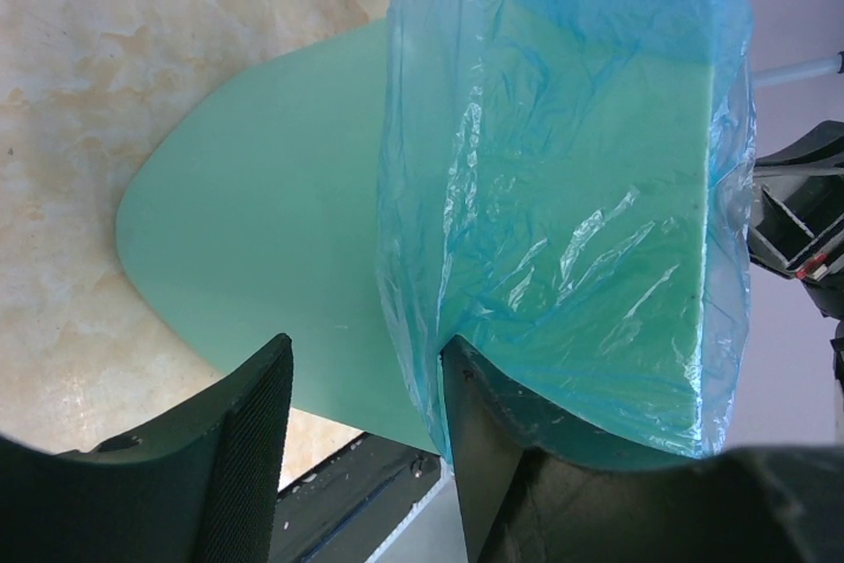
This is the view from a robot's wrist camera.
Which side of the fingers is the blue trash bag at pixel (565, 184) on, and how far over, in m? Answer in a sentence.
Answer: In the left-right direction, the blue trash bag is displaced from the claw by 0.049 m to the right.
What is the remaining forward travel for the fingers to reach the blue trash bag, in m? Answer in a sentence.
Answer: The approach depth from the fingertips to the blue trash bag is about 0.018 m.
